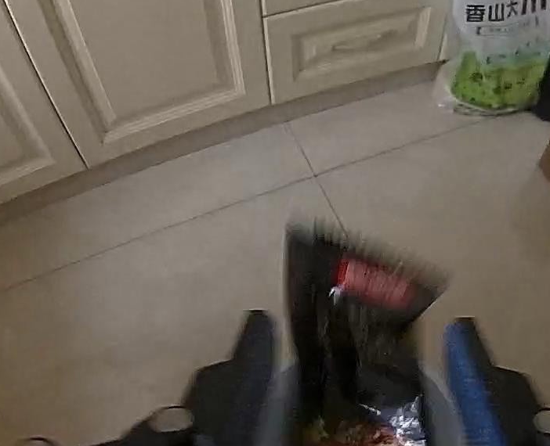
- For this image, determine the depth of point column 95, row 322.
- Approximately 89.5 centimeters.
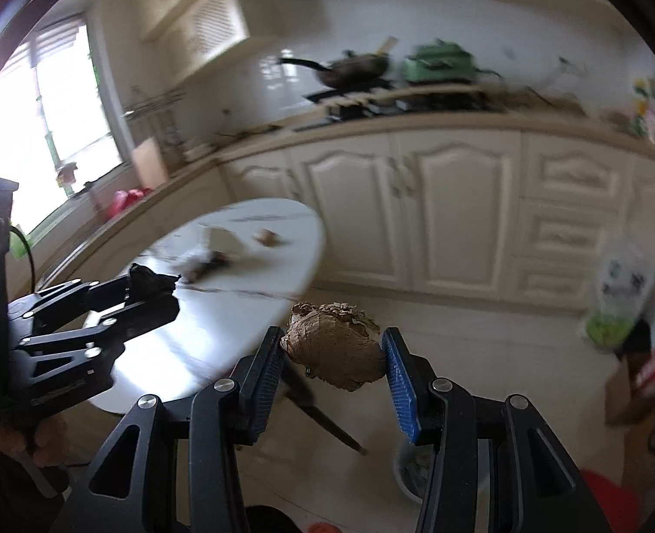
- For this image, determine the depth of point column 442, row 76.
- Approximately 60.7 centimeters.
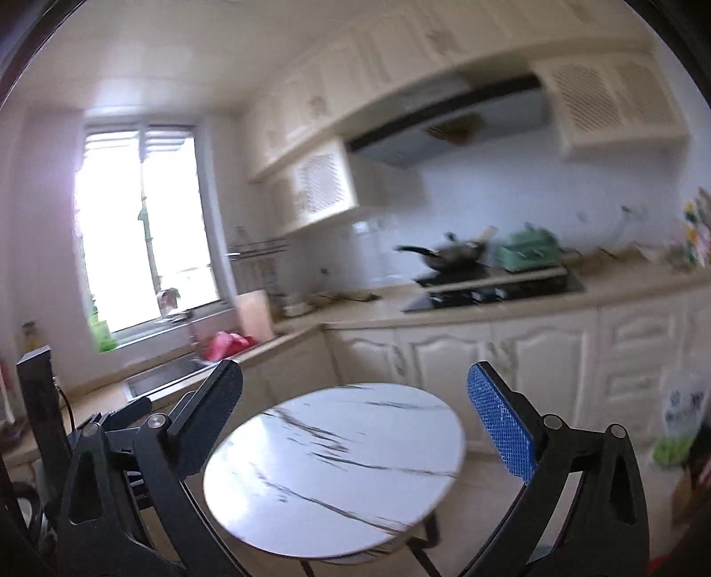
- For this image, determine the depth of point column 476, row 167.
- Approximately 127.5 centimeters.
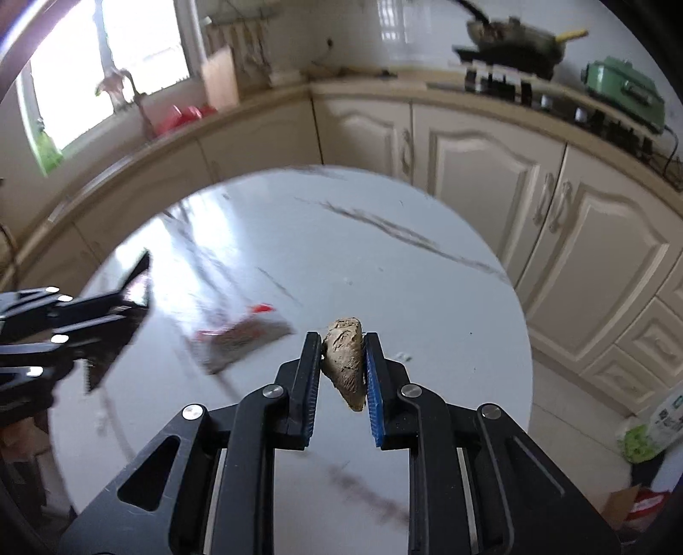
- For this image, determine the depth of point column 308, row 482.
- Approximately 11.7 centimeters.
